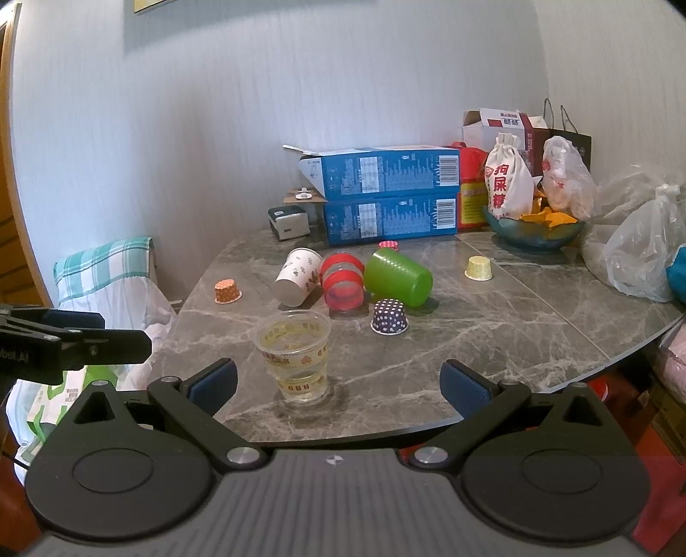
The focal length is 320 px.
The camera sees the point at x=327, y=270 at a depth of 18.4 in.
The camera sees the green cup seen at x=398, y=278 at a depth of 17.2 in.
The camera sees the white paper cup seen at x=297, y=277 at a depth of 18.8 in.
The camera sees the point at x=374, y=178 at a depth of 26.2 in.
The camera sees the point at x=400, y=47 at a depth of 29.8 in.
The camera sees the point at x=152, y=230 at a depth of 36.0 in.
